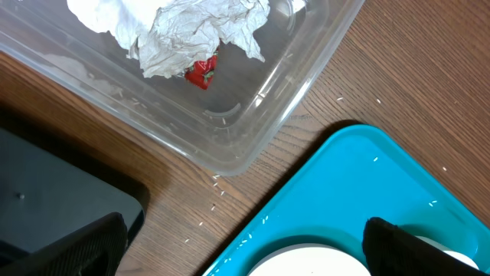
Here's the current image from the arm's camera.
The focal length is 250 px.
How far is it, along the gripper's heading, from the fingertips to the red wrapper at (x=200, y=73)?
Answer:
Something like 17.5 cm.
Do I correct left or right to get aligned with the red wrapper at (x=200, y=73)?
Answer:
For the red wrapper at (x=200, y=73), it's left.
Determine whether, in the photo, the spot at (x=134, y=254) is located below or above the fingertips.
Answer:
The spot at (x=134, y=254) appears below the fingertips in the photo.
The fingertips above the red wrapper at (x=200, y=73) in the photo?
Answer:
No.
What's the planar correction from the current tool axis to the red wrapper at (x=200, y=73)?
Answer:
Shift 4.4 cm left and 2.3 cm up.
